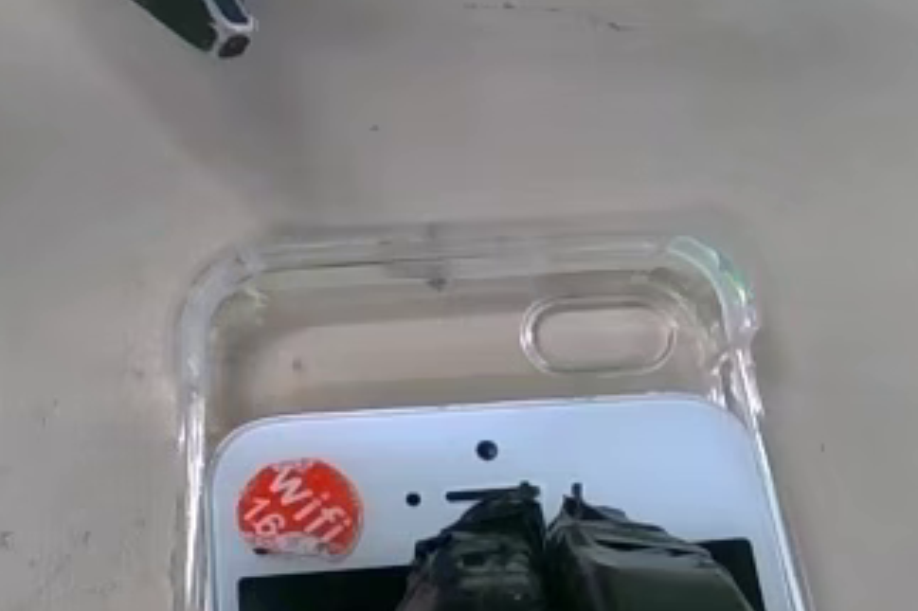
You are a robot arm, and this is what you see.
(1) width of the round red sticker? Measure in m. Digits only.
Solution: 0.011
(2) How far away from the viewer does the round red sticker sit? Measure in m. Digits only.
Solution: 0.103
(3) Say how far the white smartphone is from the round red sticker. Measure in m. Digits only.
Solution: 0.036
